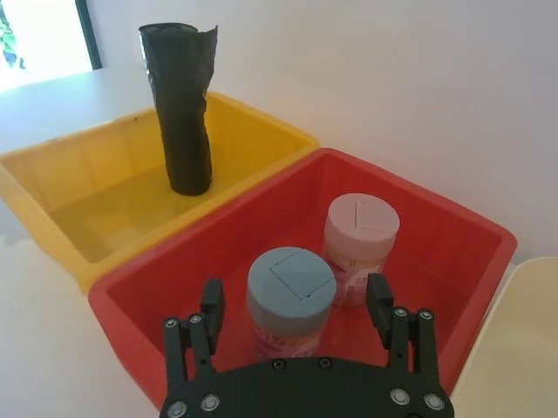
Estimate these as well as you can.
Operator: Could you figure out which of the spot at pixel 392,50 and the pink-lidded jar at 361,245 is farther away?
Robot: The spot at pixel 392,50
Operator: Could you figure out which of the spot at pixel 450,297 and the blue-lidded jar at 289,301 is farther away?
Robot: The spot at pixel 450,297
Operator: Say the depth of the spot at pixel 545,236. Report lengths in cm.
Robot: 28.1 centimetres
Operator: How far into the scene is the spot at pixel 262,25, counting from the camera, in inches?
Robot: 14.8 inches
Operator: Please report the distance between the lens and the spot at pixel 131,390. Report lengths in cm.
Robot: 21.6 centimetres
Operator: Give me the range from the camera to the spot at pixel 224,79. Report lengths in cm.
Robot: 45.8 centimetres
